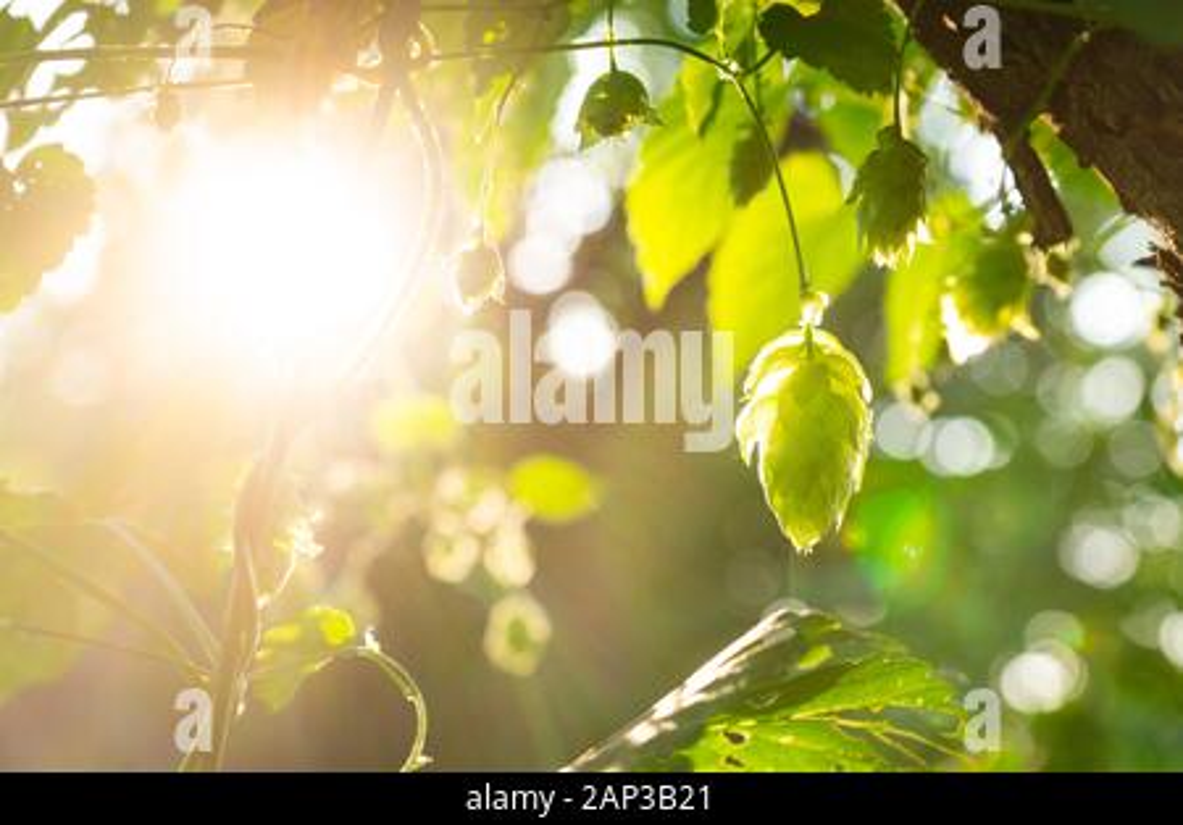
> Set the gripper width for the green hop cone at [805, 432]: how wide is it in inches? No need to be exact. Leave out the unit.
1
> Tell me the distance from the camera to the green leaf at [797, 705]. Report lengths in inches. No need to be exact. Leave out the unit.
18
